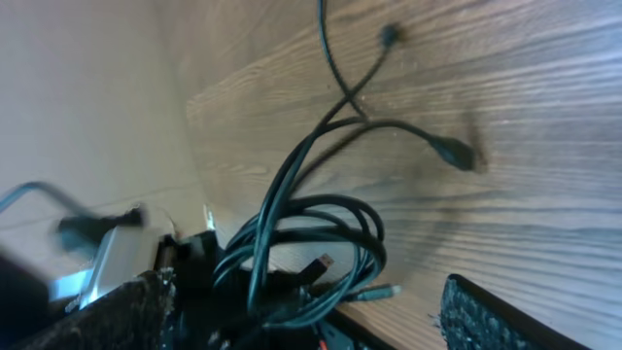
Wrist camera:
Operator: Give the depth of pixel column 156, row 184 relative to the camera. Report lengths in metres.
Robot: Roughly 0.836 metres from the viewpoint.
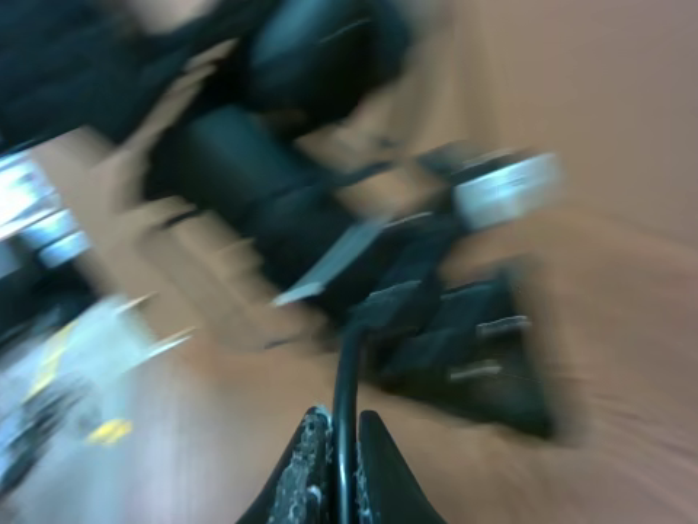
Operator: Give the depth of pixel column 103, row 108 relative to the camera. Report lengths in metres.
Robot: Roughly 0.158 metres from the viewpoint.
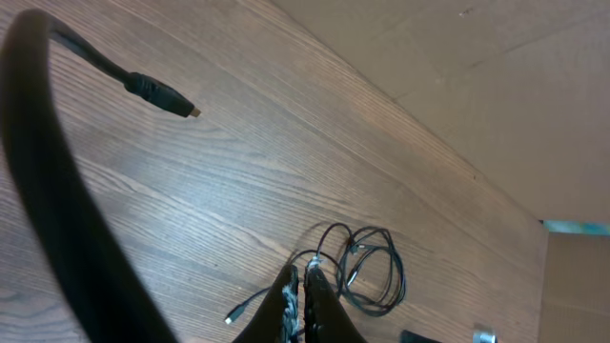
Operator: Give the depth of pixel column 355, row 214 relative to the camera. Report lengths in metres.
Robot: Roughly 0.588 metres from the viewpoint.
